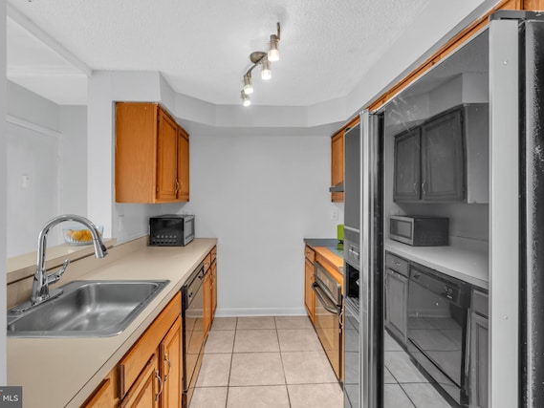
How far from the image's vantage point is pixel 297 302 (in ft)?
12.6

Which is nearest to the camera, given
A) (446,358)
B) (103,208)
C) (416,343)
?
(446,358)

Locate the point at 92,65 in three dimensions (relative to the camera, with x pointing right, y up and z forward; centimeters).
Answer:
(-137, 106, 234)

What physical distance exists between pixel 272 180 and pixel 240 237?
2.62ft

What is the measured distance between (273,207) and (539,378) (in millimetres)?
3355

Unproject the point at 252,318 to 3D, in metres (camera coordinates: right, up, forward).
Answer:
(-0.23, -1.36, 3.70)

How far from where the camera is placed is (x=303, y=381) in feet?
7.85

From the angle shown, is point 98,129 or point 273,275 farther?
point 273,275

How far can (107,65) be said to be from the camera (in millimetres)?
2341

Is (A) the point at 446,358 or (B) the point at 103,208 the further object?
(B) the point at 103,208

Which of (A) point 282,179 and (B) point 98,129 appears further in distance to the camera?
(A) point 282,179

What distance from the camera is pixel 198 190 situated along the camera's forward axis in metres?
3.76

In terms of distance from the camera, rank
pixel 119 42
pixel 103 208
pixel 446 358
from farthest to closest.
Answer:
pixel 103 208
pixel 119 42
pixel 446 358

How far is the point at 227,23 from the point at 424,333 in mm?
1830

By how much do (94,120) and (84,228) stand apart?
2.80 feet

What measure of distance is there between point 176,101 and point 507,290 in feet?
9.71

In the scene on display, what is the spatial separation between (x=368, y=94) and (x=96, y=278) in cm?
236

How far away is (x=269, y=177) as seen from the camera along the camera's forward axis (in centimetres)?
383

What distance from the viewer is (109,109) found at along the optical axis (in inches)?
95.7

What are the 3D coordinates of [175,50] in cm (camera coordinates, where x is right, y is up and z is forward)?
(-67, 106, 213)

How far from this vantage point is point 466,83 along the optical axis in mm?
579

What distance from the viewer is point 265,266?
3831mm

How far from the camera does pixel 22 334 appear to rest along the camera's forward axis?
3.51 feet
